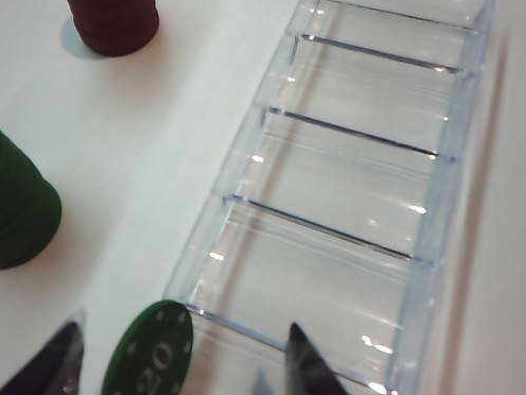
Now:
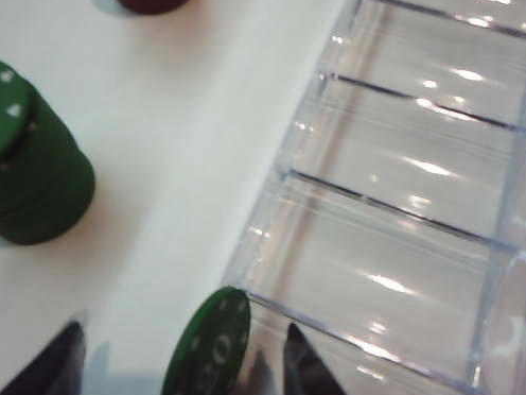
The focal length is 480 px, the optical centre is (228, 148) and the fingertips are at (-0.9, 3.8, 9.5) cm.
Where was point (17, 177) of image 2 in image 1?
out of view
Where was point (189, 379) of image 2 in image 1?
[127, 381]
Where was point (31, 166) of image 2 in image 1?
out of view
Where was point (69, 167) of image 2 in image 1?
[34, 197]
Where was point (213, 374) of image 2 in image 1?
[154, 378]
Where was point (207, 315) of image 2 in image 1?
[143, 324]
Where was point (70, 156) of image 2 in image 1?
[35, 188]
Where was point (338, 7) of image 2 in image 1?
[274, 47]
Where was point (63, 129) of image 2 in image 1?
[28, 164]
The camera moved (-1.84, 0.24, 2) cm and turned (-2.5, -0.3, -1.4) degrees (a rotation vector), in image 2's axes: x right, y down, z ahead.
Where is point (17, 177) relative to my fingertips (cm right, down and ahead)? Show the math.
In image 1: out of view, so can't triangulate
Depth by eye ≈ 12.8 cm
Right of the camera = (x - centre x) × depth / focal length = (17 - 228) × 12.8 / 480 = -5.6 cm
Down from the camera = (y - centre y) × depth / focal length = (177 - 148) × 12.8 / 480 = 0.8 cm
From the fingertips = (right, down, depth) - fingertips = (-5.6, 0.8, 12.8) - (-0.9, 3.8, 9.5) = (-4.7, -3.0, 3.3) cm
Between the fingers? no
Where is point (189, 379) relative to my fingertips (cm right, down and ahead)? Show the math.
In image 1: (127, 381)
Lens distortion: small
With the camera's turn undone = (127, 381) rotated by (2.5, 0.3, 1.4) degrees = (126, 353)
Parallax in x = 126 - 189 = -63 px
Pixels from centre = 126 - 228 = -102 px
Depth = (focal length × move right - pixels from centre × move ahead) / parallax = (480 × (-1.84) - (-102) × 2) / (-63) = (-883.2 - (-204)) / (-63) = -679.2 / (-63) = 10.8 cm
Right of the camera = (x - centre x) × depth / focal length = (189 - 228) × 10.8 / 480 = -0.9 cm
Down from the camera = (y - centre y) × depth / focal length = (379 - 148) × 10.8 / 480 = 5.2 cm
From the fingertips = (right, down, depth) - fingertips = (-0.9, 5.2, 10.8) - (-0.9, 3.8, 9.5) = (0.0, 1.4, 1.3) cm
Between the fingers? no
